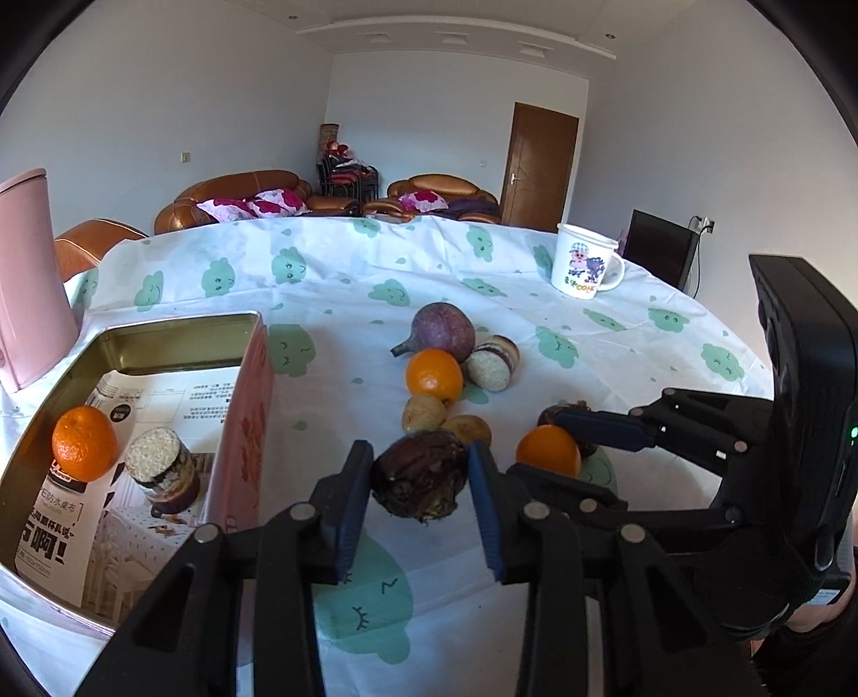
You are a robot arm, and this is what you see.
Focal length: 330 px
For the dark wrinkled brown fruit at pixel x=420, y=474, the width is 3.2cm.
Of the dark wrinkled brown fruit at pixel x=420, y=474 and the open pink rectangular tin at pixel x=251, y=423, the camera is farther from the open pink rectangular tin.
